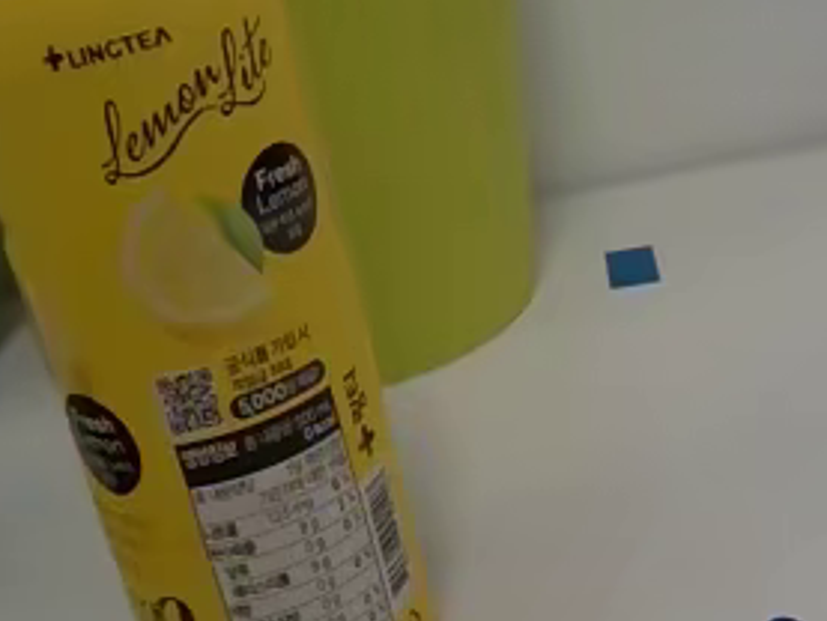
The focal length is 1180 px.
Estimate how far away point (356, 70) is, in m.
0.362
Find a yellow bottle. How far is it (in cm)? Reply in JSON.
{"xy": [135, 114], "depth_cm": 19.0}
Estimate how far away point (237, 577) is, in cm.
22.4
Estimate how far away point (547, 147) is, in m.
0.556
